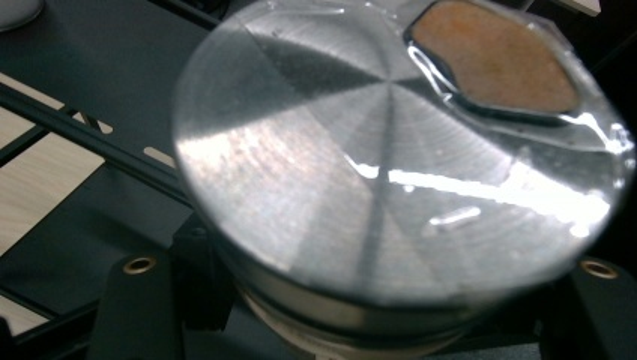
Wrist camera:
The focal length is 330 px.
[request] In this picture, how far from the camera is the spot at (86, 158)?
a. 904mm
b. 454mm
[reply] b
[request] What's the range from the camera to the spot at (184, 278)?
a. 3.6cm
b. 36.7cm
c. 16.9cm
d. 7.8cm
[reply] d
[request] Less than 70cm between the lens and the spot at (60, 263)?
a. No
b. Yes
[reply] b
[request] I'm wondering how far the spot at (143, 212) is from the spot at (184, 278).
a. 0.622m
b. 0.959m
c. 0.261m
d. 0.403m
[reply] d
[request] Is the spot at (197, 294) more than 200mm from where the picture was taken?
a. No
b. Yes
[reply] a
